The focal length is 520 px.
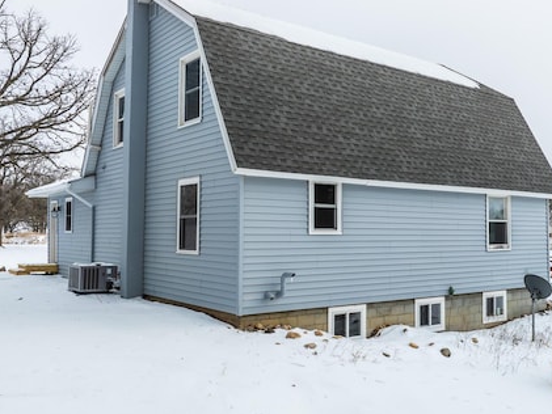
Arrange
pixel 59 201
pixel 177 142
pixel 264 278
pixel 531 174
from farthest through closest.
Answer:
pixel 59 201 > pixel 531 174 > pixel 177 142 > pixel 264 278

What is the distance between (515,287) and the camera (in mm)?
14339

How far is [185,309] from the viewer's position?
11.0 m

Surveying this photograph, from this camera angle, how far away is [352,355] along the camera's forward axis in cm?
819

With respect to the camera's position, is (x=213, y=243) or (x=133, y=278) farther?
(x=133, y=278)

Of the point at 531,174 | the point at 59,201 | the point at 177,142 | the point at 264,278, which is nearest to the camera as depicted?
the point at 264,278

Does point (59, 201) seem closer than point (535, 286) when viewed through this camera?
No

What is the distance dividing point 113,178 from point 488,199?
10401mm

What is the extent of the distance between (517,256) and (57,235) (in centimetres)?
1554

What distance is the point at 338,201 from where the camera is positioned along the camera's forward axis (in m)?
10.9

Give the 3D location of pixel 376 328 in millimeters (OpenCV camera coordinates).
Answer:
(2268, 2731, 11418)

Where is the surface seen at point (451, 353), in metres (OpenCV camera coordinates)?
(3.13, 2.62, 8.92)

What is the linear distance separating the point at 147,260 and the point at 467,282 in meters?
8.12

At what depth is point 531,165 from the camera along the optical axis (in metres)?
14.9

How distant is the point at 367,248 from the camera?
37.2 feet

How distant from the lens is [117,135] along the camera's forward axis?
583 inches

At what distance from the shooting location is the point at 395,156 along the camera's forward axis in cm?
1181

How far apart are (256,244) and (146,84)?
5886 millimetres

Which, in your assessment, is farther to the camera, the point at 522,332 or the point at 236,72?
the point at 522,332

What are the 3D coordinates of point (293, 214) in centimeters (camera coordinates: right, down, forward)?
(35, 14, 1031)

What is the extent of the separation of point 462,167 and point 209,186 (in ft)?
21.8

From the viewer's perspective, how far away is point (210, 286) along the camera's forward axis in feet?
34.4

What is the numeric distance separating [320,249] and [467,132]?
6362 mm
